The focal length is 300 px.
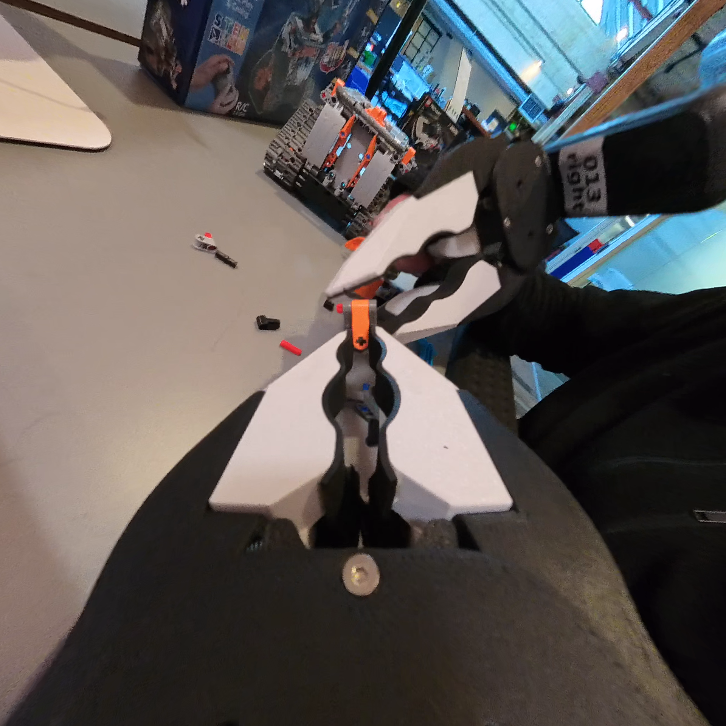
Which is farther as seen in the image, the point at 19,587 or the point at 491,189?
the point at 491,189

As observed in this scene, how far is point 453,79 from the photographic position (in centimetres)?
466.8

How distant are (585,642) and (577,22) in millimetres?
7533

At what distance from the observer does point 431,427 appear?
0.08 m

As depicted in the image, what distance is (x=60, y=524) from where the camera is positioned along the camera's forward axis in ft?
0.36

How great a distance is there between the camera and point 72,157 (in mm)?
203

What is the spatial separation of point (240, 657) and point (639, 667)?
0.182ft

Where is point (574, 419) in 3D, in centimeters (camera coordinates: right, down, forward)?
(20.6, 5.5, 29.6)

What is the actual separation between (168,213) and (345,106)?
0.21 m

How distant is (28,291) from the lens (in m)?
0.14

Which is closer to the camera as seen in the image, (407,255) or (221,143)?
(407,255)

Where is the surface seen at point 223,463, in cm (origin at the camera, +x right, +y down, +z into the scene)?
(-3.3, 2.4, 7.2)

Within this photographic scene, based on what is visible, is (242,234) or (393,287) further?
(393,287)

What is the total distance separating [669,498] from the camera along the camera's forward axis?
0.682 ft

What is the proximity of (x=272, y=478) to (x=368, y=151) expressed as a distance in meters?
0.36

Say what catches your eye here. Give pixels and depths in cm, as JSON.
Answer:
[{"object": "small grey-and-orange plastic brick assembly", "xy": [360, 324], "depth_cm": 14.3}, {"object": "grey tabletop", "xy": [118, 314], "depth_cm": 16.4}, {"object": "tracked grey-and-orange brick-built vehicle", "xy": [342, 157], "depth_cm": 34.2}, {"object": "short red plastic pin", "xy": [290, 348], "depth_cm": 22.2}, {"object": "printed toy box", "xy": [235, 59], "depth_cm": 32.8}]

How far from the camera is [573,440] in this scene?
0.943ft

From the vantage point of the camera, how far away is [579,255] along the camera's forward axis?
4202 millimetres
